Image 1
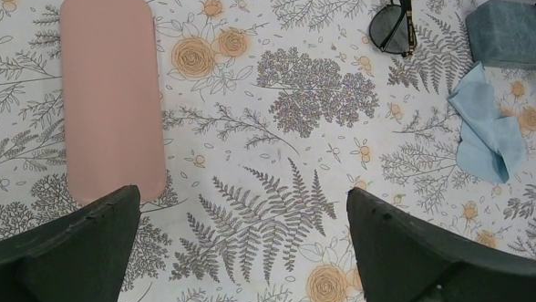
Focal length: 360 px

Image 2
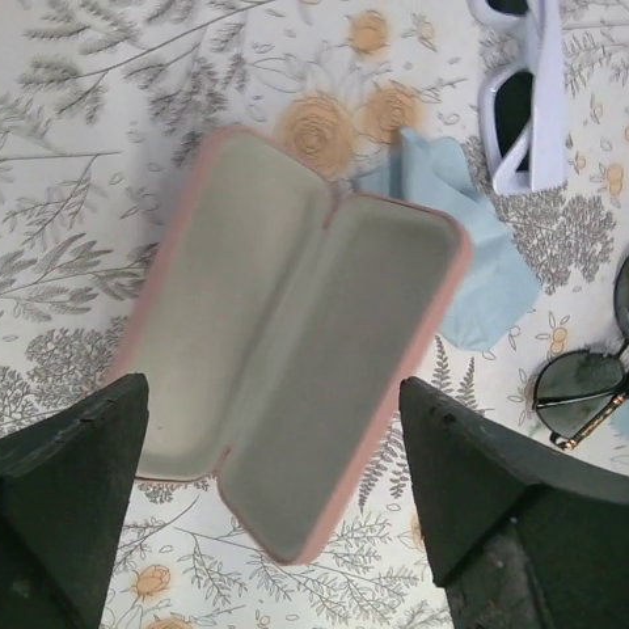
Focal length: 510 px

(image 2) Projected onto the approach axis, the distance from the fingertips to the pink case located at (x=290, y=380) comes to 4.7 cm.
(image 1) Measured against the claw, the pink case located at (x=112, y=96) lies left.
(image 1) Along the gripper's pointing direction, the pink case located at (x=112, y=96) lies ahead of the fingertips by 11.9 cm.
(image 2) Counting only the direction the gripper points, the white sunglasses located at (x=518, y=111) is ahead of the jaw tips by 16.7 cm.
